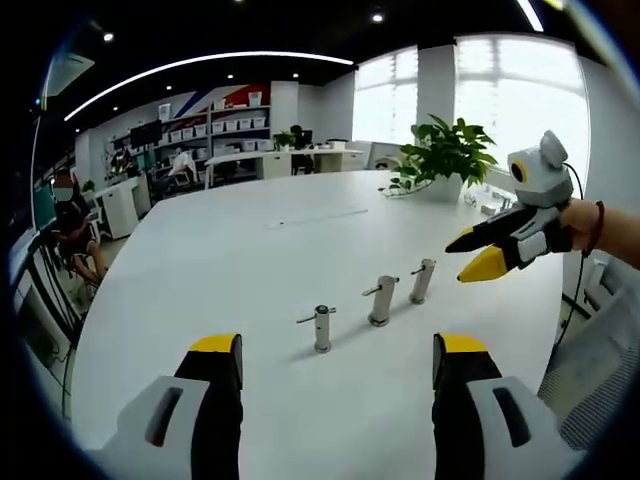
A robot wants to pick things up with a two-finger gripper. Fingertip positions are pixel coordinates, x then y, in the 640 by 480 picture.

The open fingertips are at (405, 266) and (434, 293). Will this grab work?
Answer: Yes

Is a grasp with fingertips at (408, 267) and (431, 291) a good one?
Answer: Yes

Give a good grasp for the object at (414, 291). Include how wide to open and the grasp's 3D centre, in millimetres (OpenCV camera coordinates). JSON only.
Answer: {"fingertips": [[405, 275], [437, 282]], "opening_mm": 47, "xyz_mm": [122, 49, 271]}

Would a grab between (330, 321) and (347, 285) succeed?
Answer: No

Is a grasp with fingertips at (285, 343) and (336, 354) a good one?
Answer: No

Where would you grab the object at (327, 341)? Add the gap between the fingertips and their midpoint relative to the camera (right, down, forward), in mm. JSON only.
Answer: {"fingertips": [[310, 314], [334, 348]], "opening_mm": 51, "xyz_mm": [-12, 87, 200]}

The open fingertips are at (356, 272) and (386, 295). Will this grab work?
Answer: No

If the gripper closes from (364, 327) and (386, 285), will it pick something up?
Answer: Yes

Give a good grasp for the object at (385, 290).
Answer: [[367, 298], [396, 306]]

